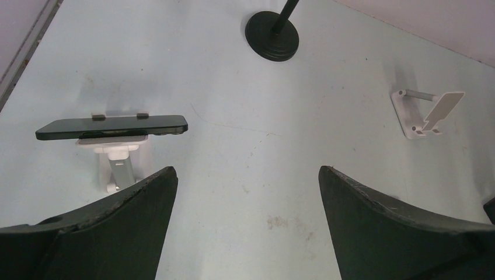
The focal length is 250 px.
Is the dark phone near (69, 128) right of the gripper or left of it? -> left
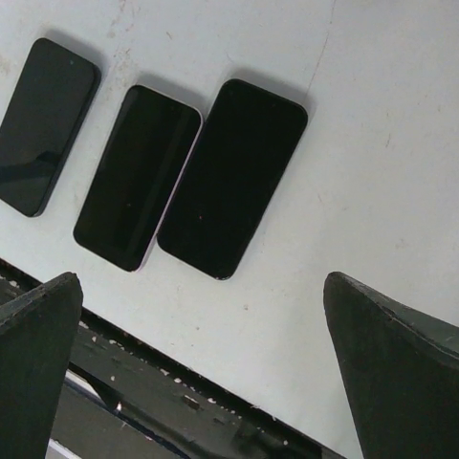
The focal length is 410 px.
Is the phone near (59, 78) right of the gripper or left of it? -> left
